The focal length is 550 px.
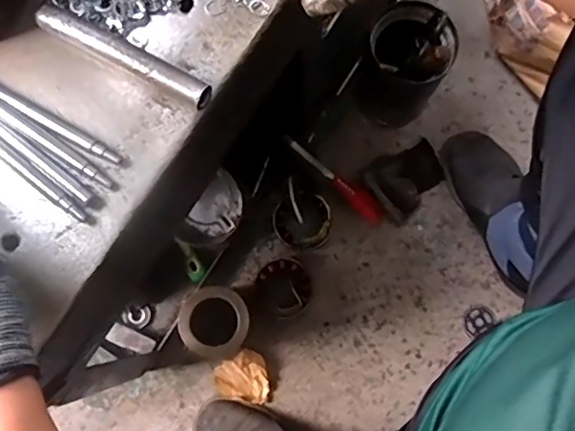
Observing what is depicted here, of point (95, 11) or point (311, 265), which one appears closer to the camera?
point (95, 11)

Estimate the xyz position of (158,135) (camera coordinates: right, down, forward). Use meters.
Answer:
(-0.097, -0.060, 0.418)

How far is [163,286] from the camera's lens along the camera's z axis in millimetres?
806

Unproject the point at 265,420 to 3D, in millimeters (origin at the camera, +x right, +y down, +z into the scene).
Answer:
(-30, 281, 755)

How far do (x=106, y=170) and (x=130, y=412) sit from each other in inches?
20.09

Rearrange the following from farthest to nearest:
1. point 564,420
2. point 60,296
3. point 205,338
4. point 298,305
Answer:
point 298,305
point 205,338
point 60,296
point 564,420

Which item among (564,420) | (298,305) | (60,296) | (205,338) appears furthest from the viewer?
(298,305)

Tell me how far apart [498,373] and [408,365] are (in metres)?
0.443

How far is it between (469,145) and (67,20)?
612 mm

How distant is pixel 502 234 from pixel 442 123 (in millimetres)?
215

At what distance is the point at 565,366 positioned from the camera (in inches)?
13.10

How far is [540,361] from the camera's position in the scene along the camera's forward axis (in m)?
0.353

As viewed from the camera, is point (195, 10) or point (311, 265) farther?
point (311, 265)

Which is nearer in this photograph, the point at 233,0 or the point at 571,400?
the point at 571,400

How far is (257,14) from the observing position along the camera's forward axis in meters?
0.437

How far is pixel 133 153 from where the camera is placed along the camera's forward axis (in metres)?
0.415

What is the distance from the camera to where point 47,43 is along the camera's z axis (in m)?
0.440

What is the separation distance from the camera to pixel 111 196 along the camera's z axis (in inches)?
16.21

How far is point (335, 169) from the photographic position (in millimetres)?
873

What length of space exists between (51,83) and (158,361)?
477mm

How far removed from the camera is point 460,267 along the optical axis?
0.842m

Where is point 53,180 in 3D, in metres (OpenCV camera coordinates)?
(-0.169, -0.025, 0.405)

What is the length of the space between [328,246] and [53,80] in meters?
0.503
